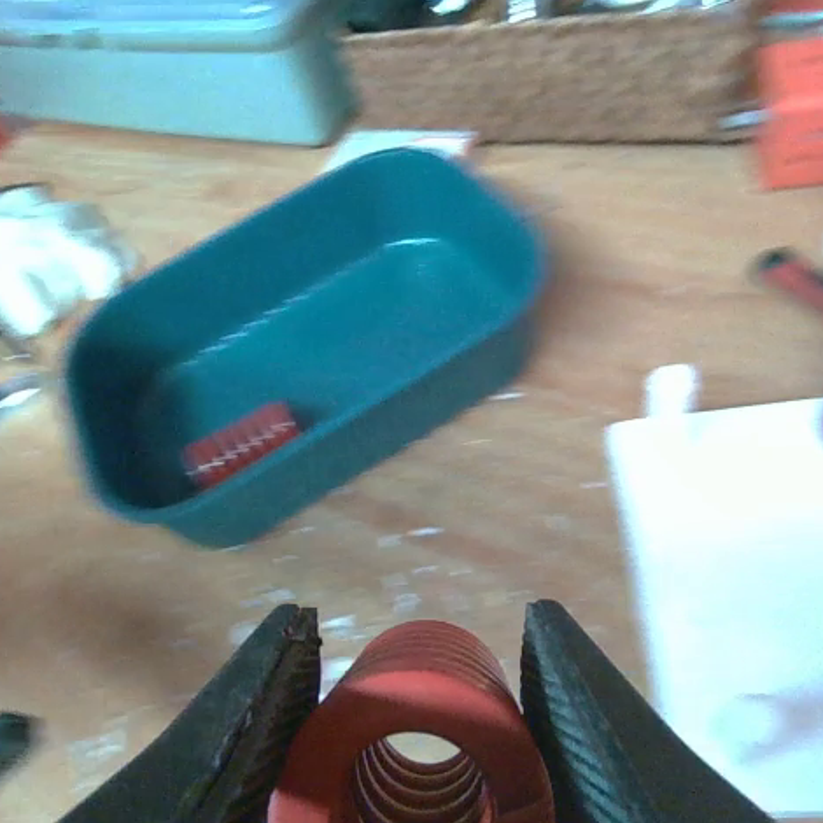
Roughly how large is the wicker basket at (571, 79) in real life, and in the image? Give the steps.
Real size ≈ 24.7 cm
Edges: (363, 105), (746, 67)
Size in the image = √((746 - 363)² + (105 - 67)²) = 385 px
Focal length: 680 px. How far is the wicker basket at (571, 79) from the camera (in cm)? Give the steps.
Depth = focal length · real size / size in the image = 680 · 24.7 / 385 = 43.6 cm
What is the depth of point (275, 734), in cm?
7.0
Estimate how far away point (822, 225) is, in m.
0.375
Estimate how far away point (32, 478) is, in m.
0.407
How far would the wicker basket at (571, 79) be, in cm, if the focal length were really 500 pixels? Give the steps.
Depth = focal length · real size / size in the image = 500 · 24.7 / 385 = 32.1 cm
